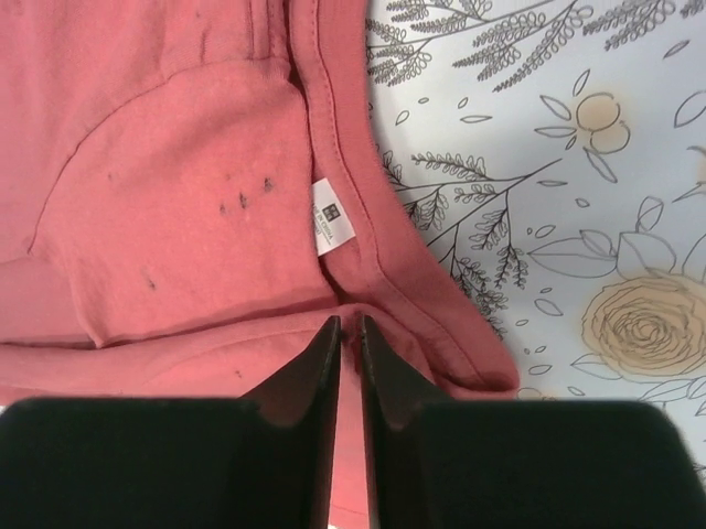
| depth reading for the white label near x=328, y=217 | 6 inches. |
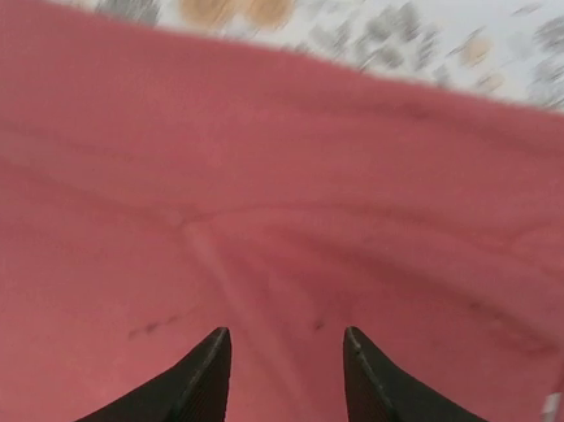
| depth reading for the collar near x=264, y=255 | 11 inches. |
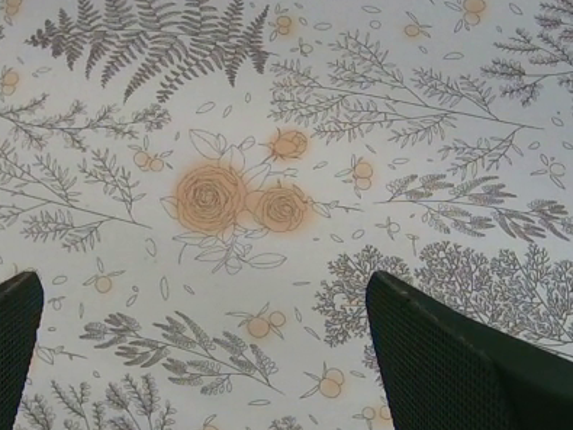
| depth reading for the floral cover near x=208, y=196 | 13 inches. |
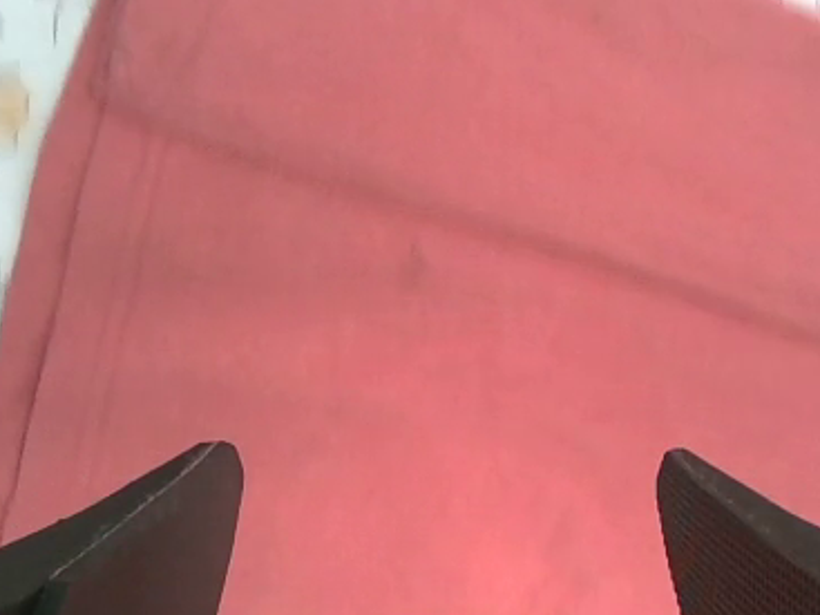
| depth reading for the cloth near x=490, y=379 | 12 inches. |
